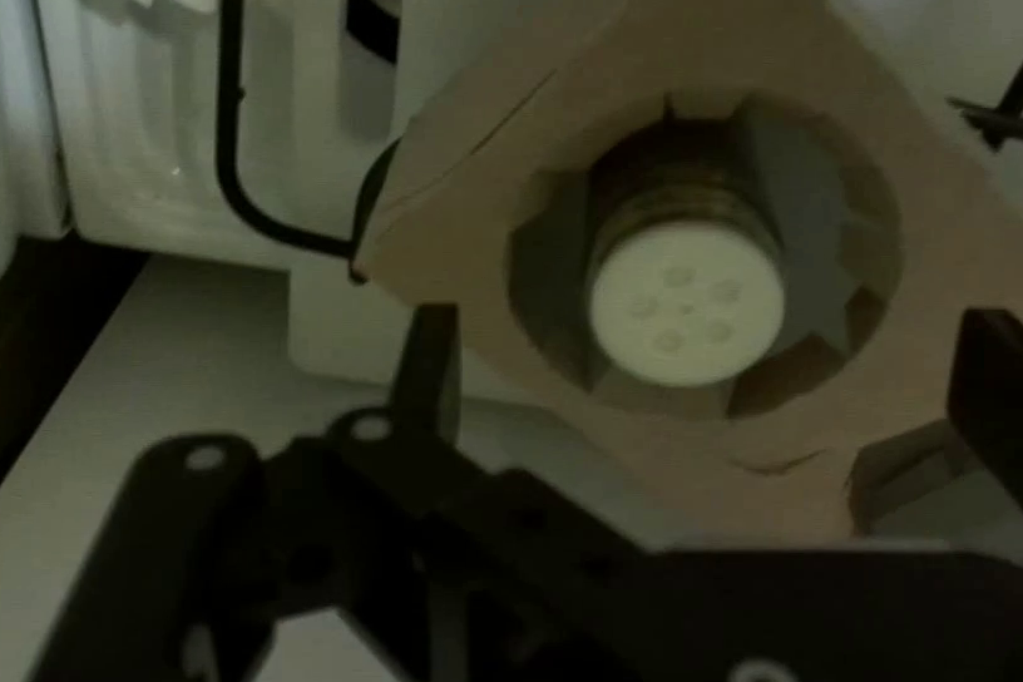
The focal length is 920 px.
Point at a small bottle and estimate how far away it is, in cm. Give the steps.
Location: (685, 252)
Endpoints: (685, 120), (685, 386)
Size in pixels = 386 - 120 = 266 px
Actual size ≈ 5.5 cm
Depth = focal length * actual size / size in pixels = 920 * 5.5 / 266 = 19.0 cm
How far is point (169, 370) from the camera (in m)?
0.376
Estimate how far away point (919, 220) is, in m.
0.186
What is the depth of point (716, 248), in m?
0.175
